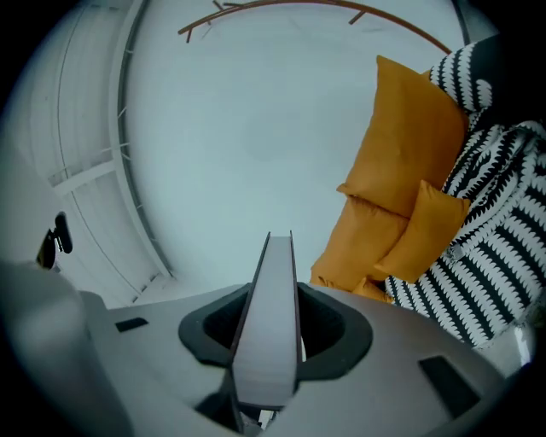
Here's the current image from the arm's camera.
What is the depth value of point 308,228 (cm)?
73.3
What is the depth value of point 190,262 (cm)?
138.7
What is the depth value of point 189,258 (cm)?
133.3
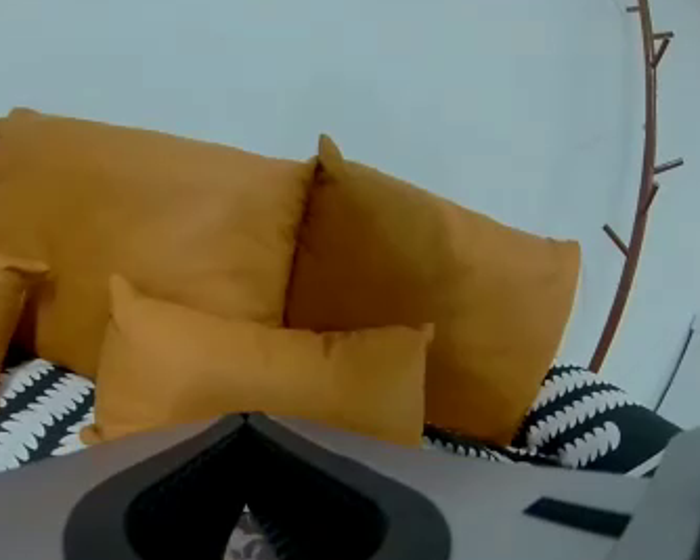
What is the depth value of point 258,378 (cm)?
26.0
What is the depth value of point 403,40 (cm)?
56.4
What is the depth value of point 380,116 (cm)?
58.9
